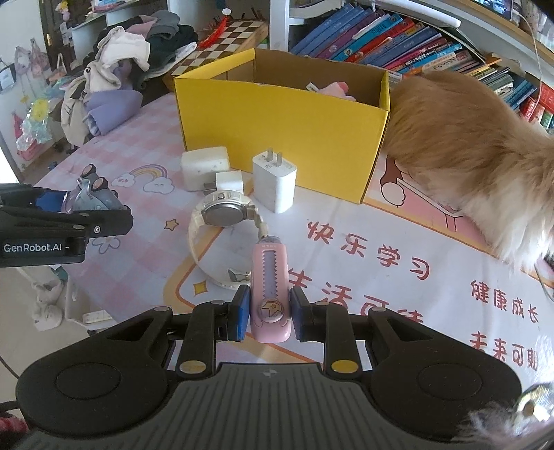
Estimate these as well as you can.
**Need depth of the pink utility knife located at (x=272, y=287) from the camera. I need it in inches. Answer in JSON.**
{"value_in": 5.6}

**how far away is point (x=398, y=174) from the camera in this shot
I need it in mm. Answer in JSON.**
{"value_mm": 327}

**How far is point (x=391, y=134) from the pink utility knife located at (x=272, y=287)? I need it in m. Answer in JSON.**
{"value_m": 0.318}

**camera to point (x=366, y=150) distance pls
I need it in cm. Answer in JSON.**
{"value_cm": 23.1}

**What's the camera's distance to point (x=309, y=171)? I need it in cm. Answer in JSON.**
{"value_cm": 27.9}

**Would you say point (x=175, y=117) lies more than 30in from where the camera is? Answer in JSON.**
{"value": false}

